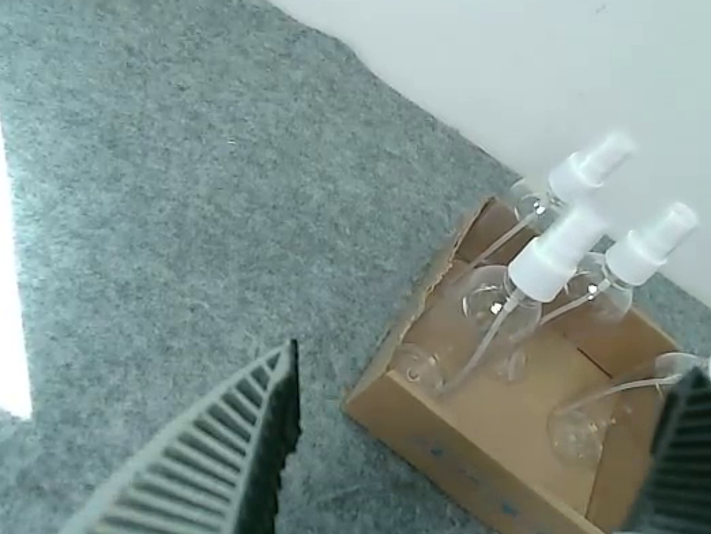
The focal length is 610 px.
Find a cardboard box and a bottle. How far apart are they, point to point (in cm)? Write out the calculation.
Cardboard box: pixel (477, 442), depth ≈ 29.2 cm
Bottle: pixel (484, 315), depth ≈ 29.2 cm
Difference in the image plane ≈ 6.0 cm
Depth difference = 29.2 − 29.2 = 0.0 cm
Distance = √(difference in the image plane² + depth difference²) = √(6.0² + 0.0²) = 6.0 cm
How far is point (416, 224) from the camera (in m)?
0.43
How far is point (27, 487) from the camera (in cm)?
25.0
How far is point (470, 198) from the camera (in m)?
0.47
